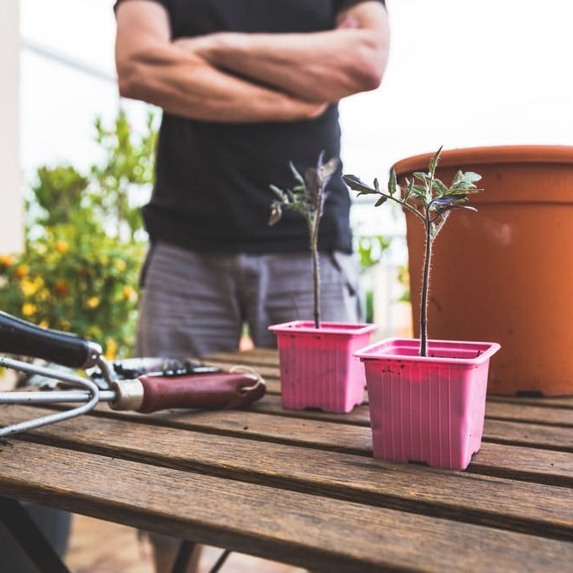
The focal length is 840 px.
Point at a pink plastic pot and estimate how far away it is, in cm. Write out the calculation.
Location: (427, 399)
Endpoints: (429, 340), (432, 466)
Apparent size = sqrt((432 - 429)**2 + (466 - 340)**2) = 126 px
True size ~ 8.1 cm
Depth = focal length * true size / apparent size = 840 * 8.1 / 126 = 54.0 cm
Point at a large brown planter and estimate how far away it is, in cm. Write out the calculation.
Location: (528, 262)
Endpoints: (527, 391), (532, 145)
Apparent size = sqrt((532 - 527)**2 + (391 - 145)**2) = 246 px
True size ~ 21.7 cm
Depth = focal length * true size / apparent size = 840 * 21.7 / 246 = 74.1 cm
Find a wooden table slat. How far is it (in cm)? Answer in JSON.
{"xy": [372, 480], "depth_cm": 51.3}
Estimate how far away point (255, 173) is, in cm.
98.1
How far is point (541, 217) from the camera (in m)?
0.733
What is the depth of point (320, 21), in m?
1.007
